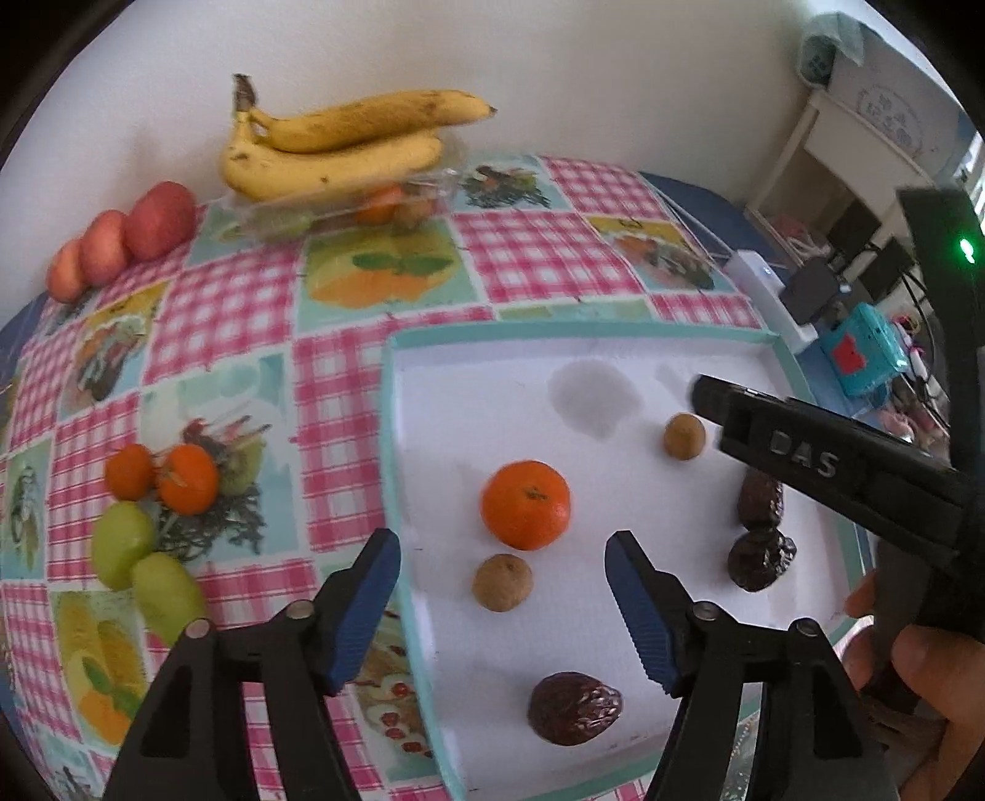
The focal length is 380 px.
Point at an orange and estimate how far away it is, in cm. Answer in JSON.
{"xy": [524, 499], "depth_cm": 14.9}
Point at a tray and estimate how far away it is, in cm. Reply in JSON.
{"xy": [470, 398], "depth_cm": 20.0}
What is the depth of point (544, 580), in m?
0.168
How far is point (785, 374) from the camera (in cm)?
23.7
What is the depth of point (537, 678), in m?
0.148
